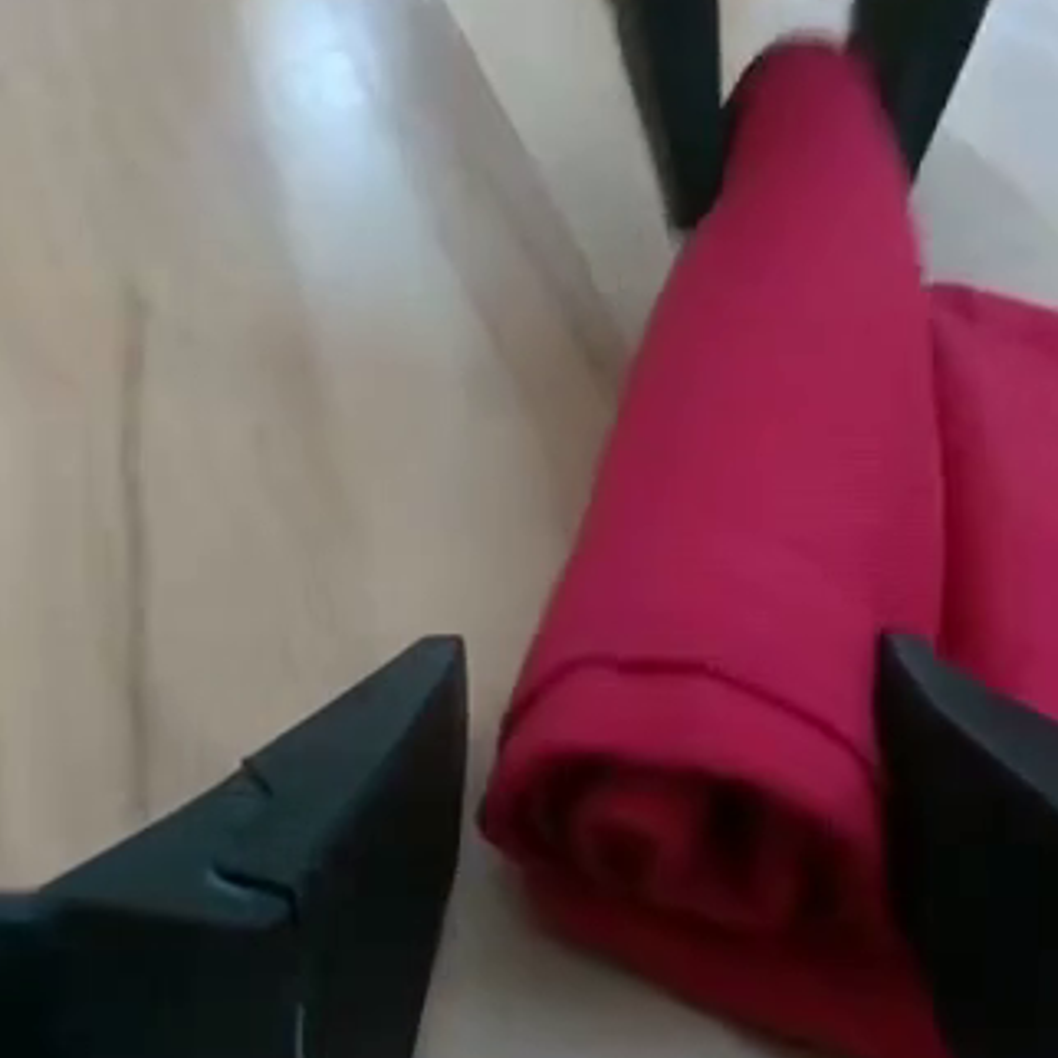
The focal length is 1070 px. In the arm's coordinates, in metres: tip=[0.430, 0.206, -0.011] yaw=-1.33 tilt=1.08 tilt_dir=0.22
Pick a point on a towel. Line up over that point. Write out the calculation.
Towel: pixel (747, 609)
Going straight down, the gripper lands at: (673, 672)
Gap right in the picture ~ 0.004 m
Gap up in the picture ~ -0.004 m
Picture right, in the arm's axes = (cos(yaw), sin(yaw)) = (cos(-1.33), sin(-1.33)) = (0.238, -0.971)
Picture up, in the arm's axes = (-sin(yaw), cos(yaw)) = (0.971, 0.238)
Move = gap right * picture right + gap up * picture up = 0.004 * (0.238, -0.971) + (-0.004) * (0.971, 0.238) = (-0.003, -0.005) m
Goal = tip + move = (0.430, 0.206) + (-0.003, -0.005) = (0.427, 0.201) m
Distance to move = sqrt((-0.003)**2 + (-0.005)**2) = 0.006 m
Lined up already (within 0.02 m)? 0.006 < 0.02, so yes
